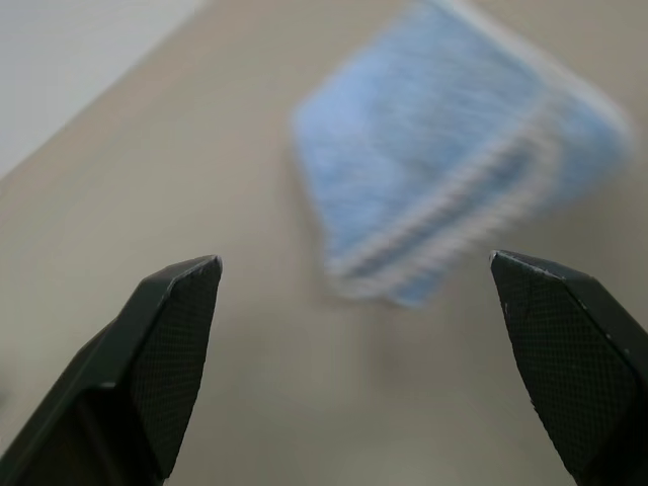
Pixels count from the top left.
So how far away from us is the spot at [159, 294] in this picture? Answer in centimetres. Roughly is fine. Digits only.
7
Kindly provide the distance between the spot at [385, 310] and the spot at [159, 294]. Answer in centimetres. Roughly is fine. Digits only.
13
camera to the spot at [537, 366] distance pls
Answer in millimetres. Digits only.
81
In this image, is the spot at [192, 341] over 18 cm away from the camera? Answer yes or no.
No.
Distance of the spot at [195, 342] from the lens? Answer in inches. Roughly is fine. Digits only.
3
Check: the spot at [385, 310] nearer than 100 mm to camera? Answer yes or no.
No.
